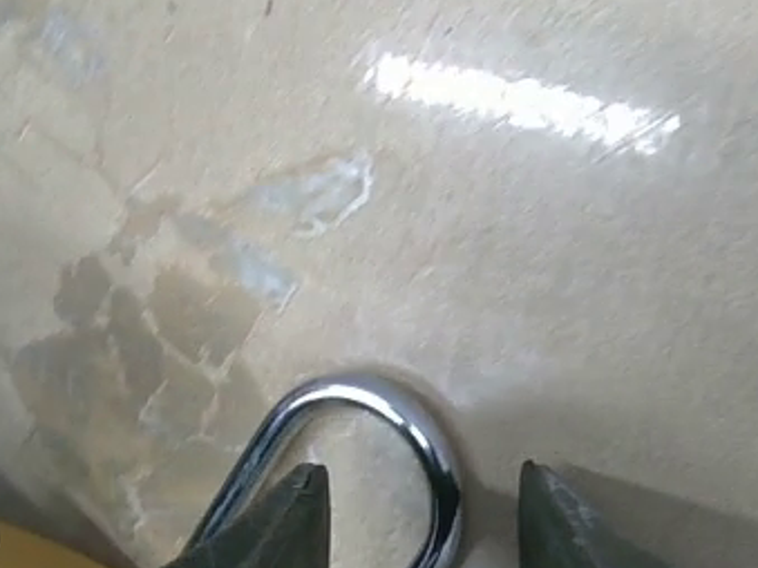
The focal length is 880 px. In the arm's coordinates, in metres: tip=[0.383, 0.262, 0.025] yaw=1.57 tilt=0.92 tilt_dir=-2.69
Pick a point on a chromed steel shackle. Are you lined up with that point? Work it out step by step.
Chromed steel shackle: pixel (370, 392)
Spot straight below the gripper: (455, 472)
Gap right in the image ≈ -0.018 m
Gap up in the image ≈ 0.014 m
Image right, in the arm's axes = (cos(yaw), sin(yaw)) = (cos(1.57), sin(1.57)) = (0.001, 1.000)
Image up, in the arm's axes = (-sin(yaw), cos(yaw)) = (-1.000, 0.001)
Move = gap right × image right + gap up × image up = -0.018 × (0.001, 1.000) + 0.014 × (-1.000, 0.001) = (-0.014, -0.018) m
Goal = tip + move = (0.383, 0.262) + (-0.014, -0.018) = (0.369, 0.244) m
Length of the move = √((-0.014)² + (-0.018)²) = 0.023 m
Lined up (within 0.02 m)? 0.023 ≥ 0.02, so no
